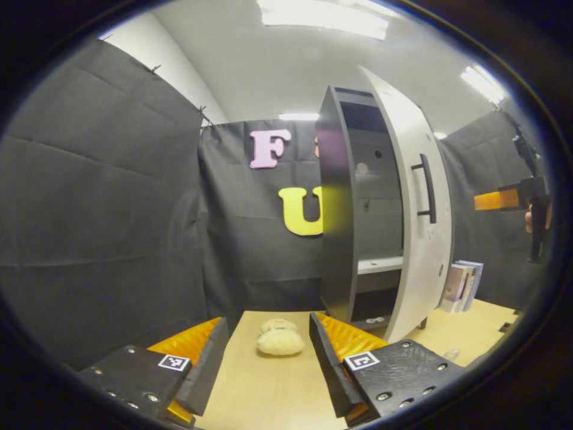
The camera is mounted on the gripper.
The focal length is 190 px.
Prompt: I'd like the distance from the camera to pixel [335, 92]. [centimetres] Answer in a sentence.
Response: The distance from the camera to pixel [335, 92] is 49.6 cm.

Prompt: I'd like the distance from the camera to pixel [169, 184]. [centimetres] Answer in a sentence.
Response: The distance from the camera to pixel [169, 184] is 79.4 cm.

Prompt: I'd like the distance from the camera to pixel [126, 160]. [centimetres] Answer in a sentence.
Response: The distance from the camera to pixel [126, 160] is 51.5 cm.

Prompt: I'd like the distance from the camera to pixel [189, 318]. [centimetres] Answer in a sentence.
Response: The distance from the camera to pixel [189, 318] is 74.3 cm.

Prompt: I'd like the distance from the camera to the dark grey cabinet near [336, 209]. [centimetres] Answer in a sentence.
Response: The distance from the camera to the dark grey cabinet near [336, 209] is 59.7 cm.

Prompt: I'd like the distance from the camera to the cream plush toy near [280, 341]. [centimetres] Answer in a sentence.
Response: The distance from the camera to the cream plush toy near [280, 341] is 44.7 cm.

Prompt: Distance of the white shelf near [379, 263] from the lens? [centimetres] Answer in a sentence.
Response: The white shelf near [379, 263] has a depth from the camera of 50.6 cm.

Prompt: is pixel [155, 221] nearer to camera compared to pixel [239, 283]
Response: Yep

